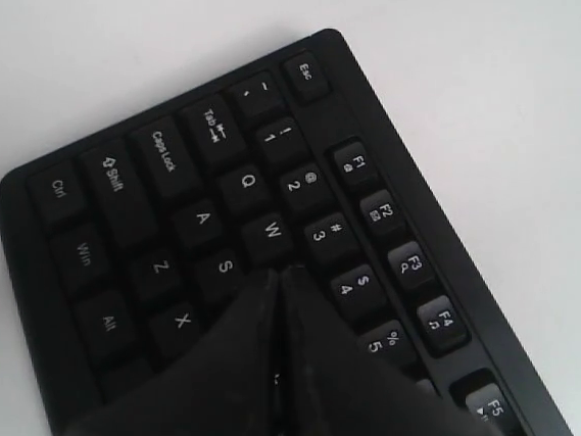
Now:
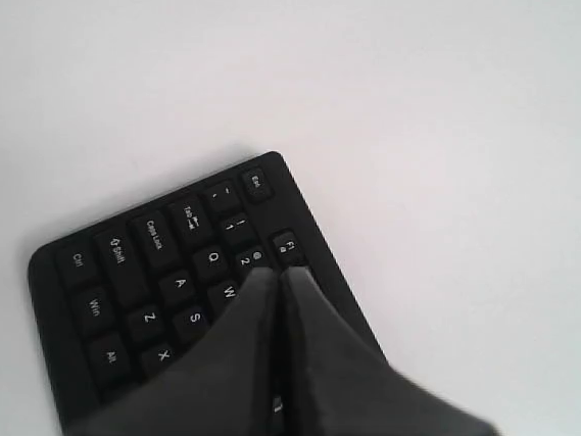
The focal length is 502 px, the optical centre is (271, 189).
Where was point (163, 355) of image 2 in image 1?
[183, 320]
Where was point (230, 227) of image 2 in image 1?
[270, 138]
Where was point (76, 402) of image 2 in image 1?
[64, 384]
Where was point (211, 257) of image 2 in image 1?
[245, 181]
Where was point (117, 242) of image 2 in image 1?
[112, 162]
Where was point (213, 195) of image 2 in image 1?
[245, 93]
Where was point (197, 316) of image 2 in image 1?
[228, 264]
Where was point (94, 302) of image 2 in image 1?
[83, 247]
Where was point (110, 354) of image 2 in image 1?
[108, 320]
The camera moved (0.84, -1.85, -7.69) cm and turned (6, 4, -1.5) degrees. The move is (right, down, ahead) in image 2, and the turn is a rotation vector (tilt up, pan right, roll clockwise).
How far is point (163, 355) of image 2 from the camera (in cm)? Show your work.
Same point in image 1: (183, 320)
Lens distortion: small
With the camera's turn undone = (183, 320) rotated by (-6, -4, 1.5) degrees = (138, 378)
Disparity in x = 138 - 163 = -25 px
Pixels from centre = 138 - 271 = -133 px
Depth = (focal length * move right - pixels from centre * move ahead) / disparity = (502 * 0.84 - (-133) * (-7.69)) / (-25) = (421.68 - 1022.77) / (-25) = -601.09 / (-25) = 24.0 cm
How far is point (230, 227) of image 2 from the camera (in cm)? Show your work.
Same point in image 1: (270, 138)
Lens distortion: small
With the camera's turn undone = (270, 138) rotated by (-6, -4, 1.5) degrees = (236, 190)
Disparity in y = 190 - 227 = -37 px
Pixels from centre = 190 - 189 = 1 px
Depth = (focal length * move down - pixels from centre * move ahead) / disparity = (502 * (-1.85) - 1 * (-7.69)) / (-37) = (-928.7 - (-7.69)) / (-37) = -921.01 / (-37) = 24.9 cm
